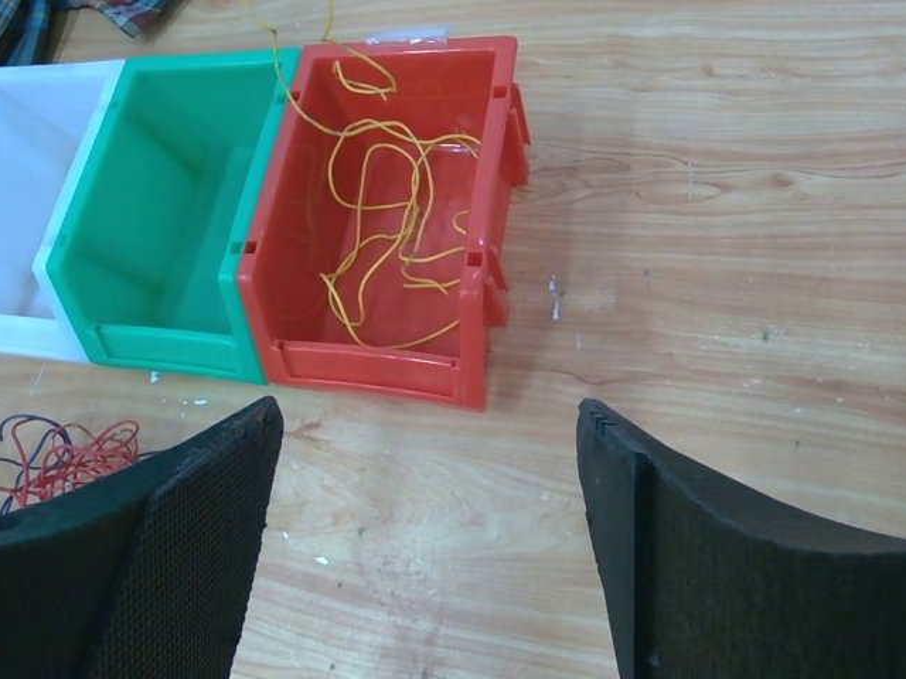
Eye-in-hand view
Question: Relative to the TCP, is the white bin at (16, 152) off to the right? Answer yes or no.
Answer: No.

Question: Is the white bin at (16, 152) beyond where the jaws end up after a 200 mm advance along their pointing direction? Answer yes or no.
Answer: Yes.

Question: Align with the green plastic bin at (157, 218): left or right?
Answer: left

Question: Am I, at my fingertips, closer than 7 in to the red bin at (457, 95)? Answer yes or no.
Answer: No.

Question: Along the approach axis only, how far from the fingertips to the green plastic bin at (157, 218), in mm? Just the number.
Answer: 228

